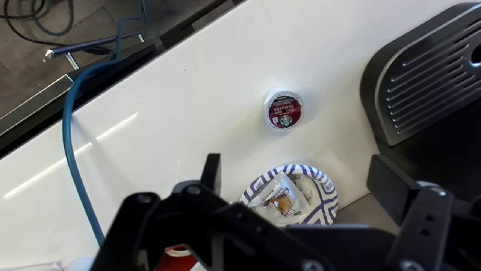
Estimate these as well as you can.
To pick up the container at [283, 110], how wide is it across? Best guess: 1.8 inches.
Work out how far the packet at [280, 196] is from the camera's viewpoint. Its depth is about 15.2 inches.
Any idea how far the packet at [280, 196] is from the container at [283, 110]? Around 5.0 inches, point to point.
